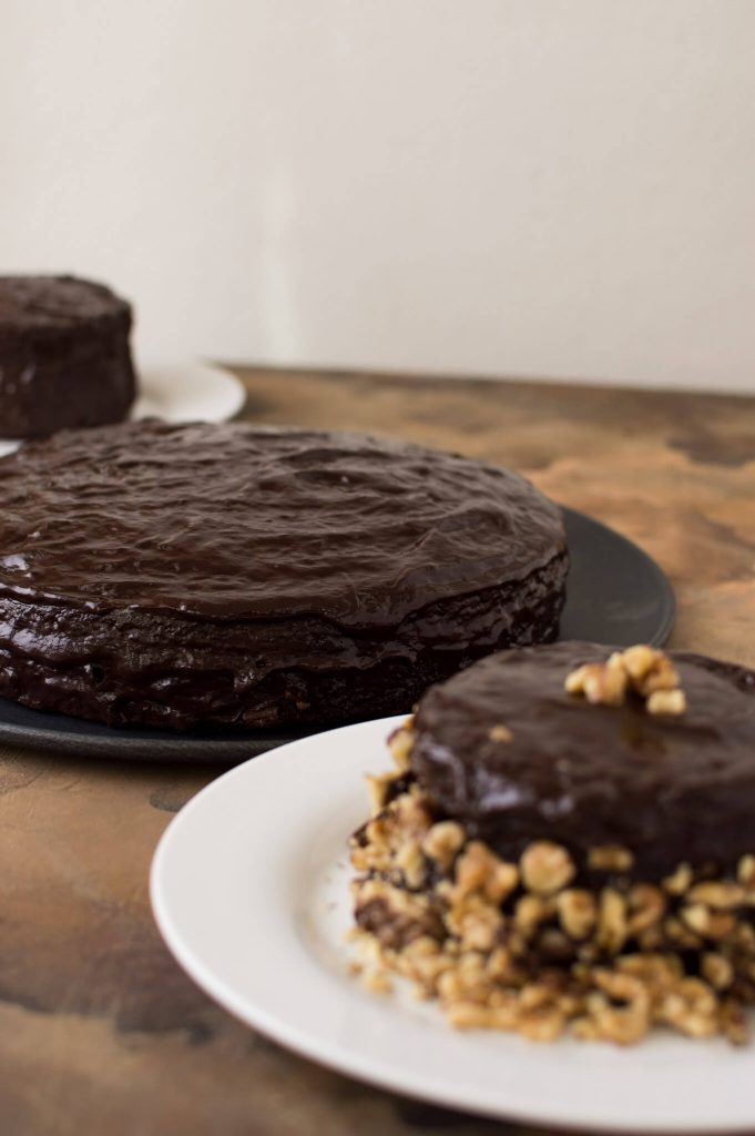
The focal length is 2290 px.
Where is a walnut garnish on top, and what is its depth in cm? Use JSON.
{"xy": [631, 677], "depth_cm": 64.3}
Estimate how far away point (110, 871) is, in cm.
72.0
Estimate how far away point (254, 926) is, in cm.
63.1
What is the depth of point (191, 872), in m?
0.65
